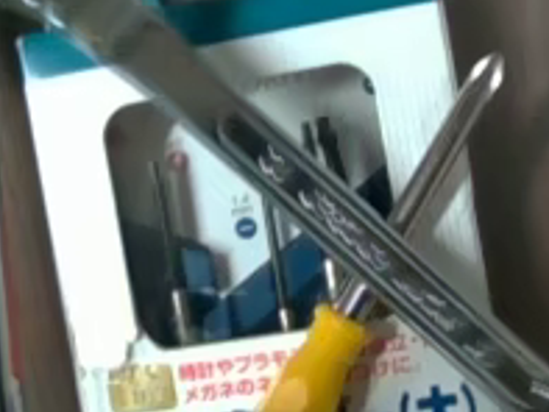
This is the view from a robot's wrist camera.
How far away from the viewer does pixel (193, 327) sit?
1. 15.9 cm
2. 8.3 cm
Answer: 1
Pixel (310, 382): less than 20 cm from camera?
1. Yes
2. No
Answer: 1
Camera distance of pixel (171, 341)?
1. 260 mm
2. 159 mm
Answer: 2
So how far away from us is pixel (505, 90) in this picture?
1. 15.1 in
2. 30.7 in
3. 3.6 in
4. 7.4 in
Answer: 4
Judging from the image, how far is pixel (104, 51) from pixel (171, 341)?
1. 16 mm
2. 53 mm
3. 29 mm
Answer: 2
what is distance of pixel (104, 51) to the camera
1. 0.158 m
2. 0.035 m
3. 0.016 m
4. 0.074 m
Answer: 1
